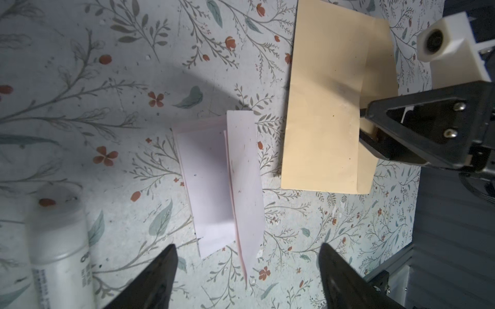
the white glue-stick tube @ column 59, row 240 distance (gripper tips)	11 centimeters
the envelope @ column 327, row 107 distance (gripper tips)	19 centimeters
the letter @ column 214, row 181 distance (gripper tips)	9 centimeters
